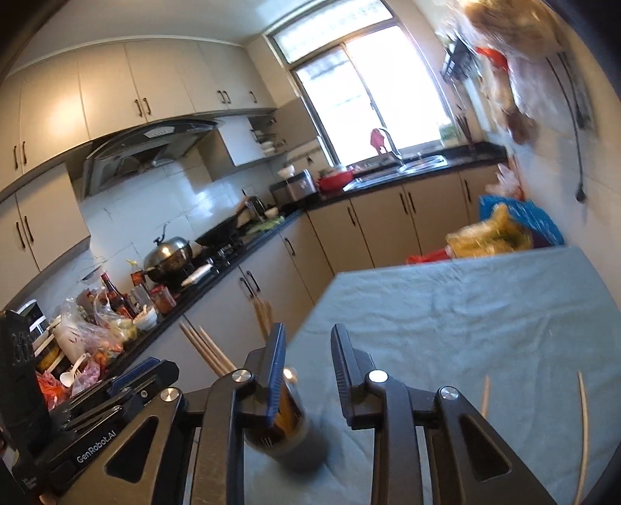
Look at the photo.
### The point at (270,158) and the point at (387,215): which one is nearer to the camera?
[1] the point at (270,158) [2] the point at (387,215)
[2] the point at (387,215)

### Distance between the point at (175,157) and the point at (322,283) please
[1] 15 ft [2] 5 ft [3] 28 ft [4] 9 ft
[2] 5 ft

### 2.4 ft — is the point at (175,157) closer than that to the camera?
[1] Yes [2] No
[2] No

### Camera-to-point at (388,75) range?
4 ft

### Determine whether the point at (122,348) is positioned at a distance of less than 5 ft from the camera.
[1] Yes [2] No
[1] Yes

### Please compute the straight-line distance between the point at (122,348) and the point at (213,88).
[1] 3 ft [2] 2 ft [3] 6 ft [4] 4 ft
[3] 6 ft

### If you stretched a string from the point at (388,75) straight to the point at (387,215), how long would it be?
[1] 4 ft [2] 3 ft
[1] 4 ft

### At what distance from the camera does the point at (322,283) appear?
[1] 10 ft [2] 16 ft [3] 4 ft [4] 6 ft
[4] 6 ft

